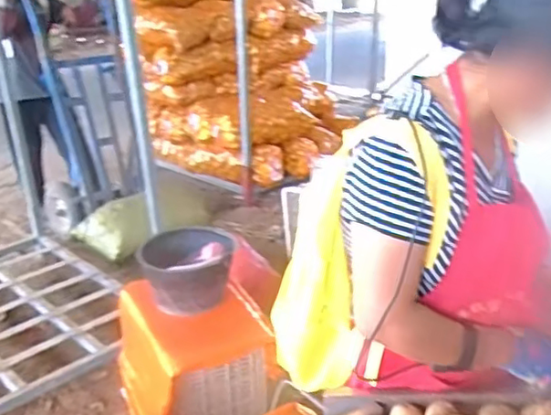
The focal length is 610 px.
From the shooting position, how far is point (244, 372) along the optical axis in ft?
6.108

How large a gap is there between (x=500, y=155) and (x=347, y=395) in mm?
502

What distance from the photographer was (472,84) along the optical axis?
98.2 centimetres

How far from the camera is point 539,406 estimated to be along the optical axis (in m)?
1.000

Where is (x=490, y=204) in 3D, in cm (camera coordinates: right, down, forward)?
(34.6, -0.5, 97.0)

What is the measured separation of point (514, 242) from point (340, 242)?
0.973ft

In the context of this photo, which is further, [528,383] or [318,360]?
[318,360]

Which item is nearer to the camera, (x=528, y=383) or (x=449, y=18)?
(x=449, y=18)

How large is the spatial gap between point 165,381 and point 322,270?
0.843 m

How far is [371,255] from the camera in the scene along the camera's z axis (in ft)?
3.019

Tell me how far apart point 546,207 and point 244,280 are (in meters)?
1.396

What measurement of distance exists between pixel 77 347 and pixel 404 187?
2003mm

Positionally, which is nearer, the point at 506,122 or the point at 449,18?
the point at 449,18

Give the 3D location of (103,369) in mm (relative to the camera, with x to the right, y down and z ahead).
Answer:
(-675, 637, 2444)

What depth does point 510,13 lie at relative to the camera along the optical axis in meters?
0.892

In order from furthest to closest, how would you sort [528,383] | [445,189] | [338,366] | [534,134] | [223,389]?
1. [534,134]
2. [223,389]
3. [338,366]
4. [528,383]
5. [445,189]

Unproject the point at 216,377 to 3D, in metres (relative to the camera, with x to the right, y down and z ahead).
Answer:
(-0.178, 0.513, 1.871)

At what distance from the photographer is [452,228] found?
934 millimetres

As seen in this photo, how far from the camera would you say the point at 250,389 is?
186.4 cm

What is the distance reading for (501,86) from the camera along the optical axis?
39.65 inches

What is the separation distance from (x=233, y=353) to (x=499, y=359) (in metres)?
1.082

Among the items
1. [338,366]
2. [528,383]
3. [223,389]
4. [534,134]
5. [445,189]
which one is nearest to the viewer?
[445,189]

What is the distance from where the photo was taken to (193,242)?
6.606 ft
